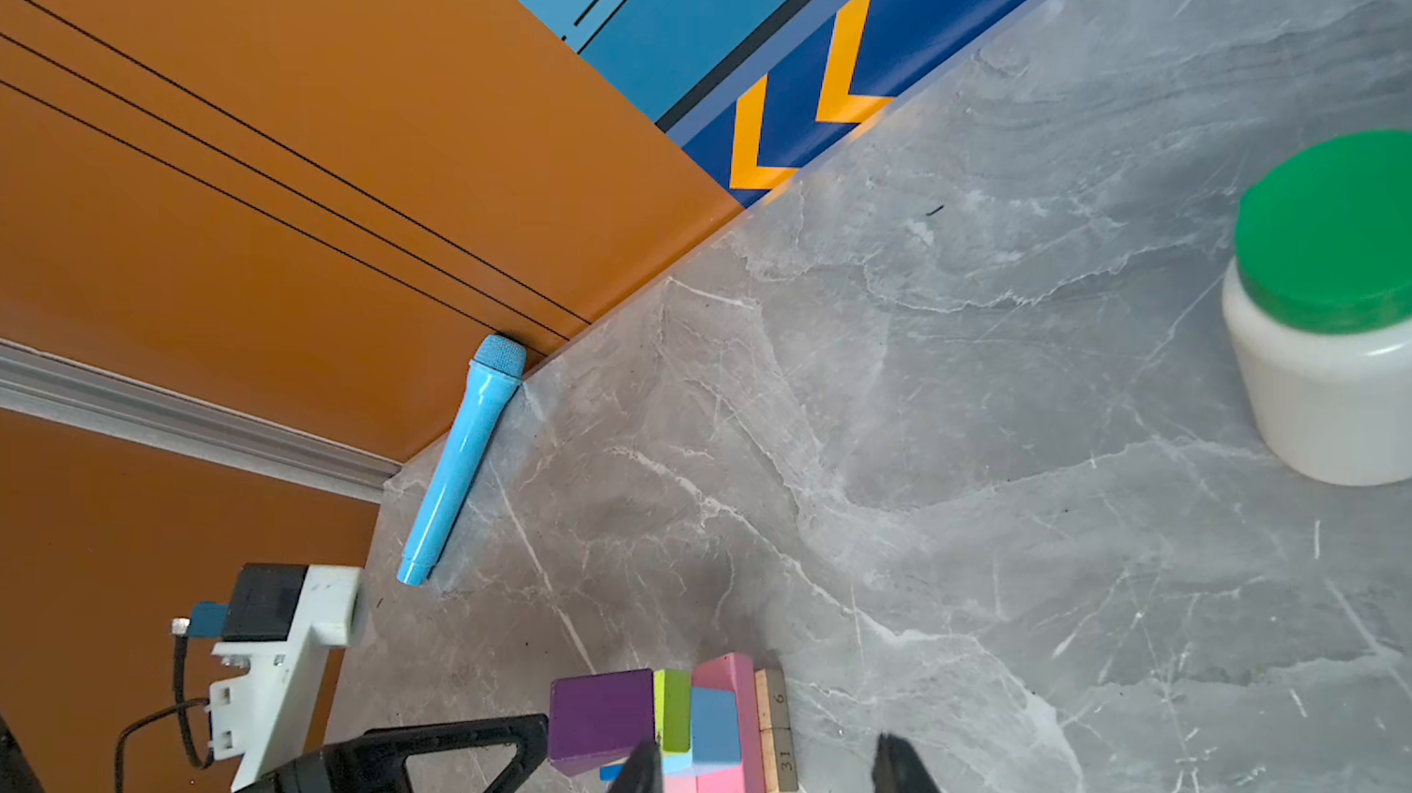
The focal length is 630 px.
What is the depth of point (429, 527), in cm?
59.4
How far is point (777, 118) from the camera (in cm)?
44.7
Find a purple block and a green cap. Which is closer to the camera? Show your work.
Purple block: at (599, 707), depth ≈ 25.8 cm
Green cap: at (1362, 234), depth ≈ 13.1 cm
Comparison: 13.1 < 25.8
Closer: green cap
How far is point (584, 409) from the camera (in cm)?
52.7
